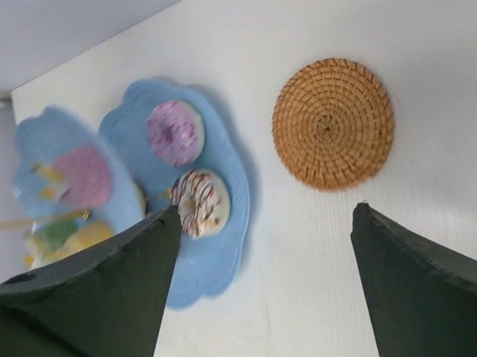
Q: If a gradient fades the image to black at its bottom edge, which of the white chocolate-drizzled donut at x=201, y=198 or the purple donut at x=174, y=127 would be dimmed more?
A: The white chocolate-drizzled donut.
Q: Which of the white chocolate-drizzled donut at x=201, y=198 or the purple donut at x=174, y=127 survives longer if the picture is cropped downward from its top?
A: The white chocolate-drizzled donut.
